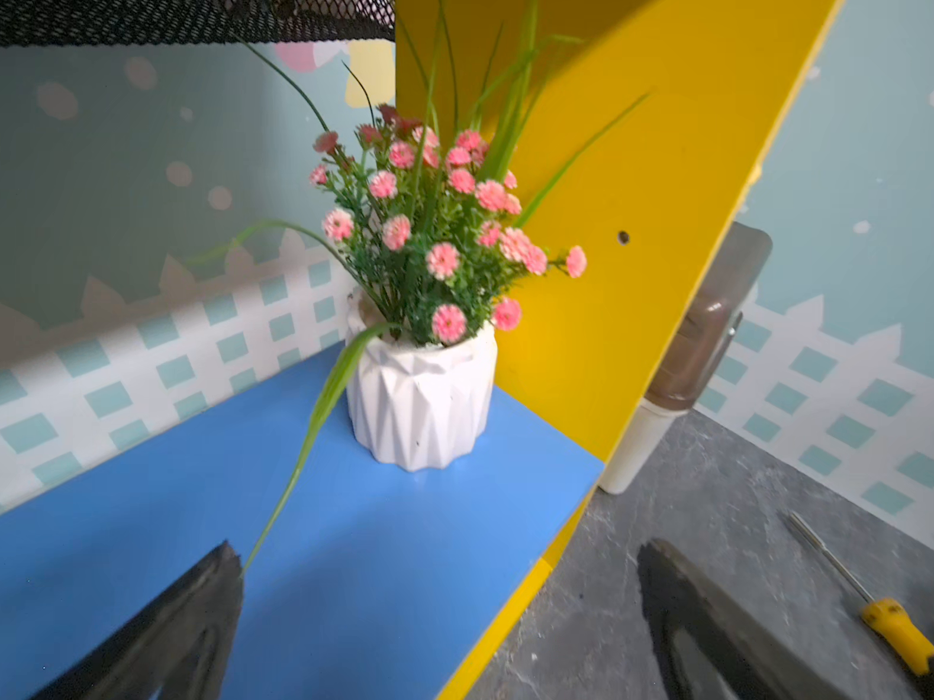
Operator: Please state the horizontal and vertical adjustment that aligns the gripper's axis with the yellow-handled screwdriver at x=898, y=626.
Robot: 35 cm right, 23 cm down.
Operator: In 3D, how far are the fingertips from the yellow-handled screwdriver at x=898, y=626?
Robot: Around 44 cm.
